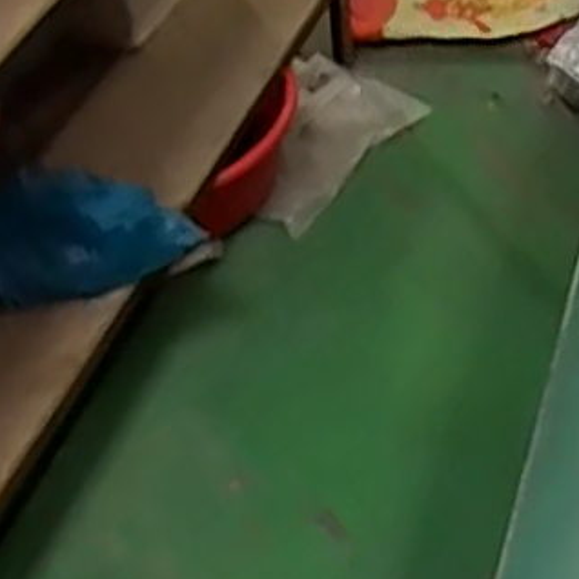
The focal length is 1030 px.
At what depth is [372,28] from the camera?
68.36 inches

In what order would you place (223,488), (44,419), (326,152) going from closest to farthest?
(44,419), (223,488), (326,152)

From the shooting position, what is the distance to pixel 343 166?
5.198ft

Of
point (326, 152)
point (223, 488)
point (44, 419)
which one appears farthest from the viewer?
point (326, 152)

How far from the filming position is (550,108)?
5.244 ft

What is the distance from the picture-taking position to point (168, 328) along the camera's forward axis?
1429mm

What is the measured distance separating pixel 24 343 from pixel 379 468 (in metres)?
0.451

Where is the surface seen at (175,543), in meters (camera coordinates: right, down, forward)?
(-0.137, 0.306, 1.231)

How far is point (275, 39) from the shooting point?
142.9 centimetres

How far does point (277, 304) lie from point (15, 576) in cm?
49.3

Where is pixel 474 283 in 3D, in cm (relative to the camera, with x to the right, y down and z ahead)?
(25.3, -0.9, 139.4)

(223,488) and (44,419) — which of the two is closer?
(44,419)

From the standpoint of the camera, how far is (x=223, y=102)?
4.447 feet

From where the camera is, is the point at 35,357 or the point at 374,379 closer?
the point at 35,357

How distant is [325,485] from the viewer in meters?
1.262

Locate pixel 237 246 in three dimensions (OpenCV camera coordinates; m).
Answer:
(-0.075, -0.061, 1.493)

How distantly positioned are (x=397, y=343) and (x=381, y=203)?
261mm

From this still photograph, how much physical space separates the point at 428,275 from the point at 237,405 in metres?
0.320

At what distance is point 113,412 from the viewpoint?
1.349 meters

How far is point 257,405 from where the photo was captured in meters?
1.345

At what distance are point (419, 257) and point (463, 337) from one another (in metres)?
0.157

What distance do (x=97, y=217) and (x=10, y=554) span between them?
0.423m

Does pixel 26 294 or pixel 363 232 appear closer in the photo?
pixel 26 294
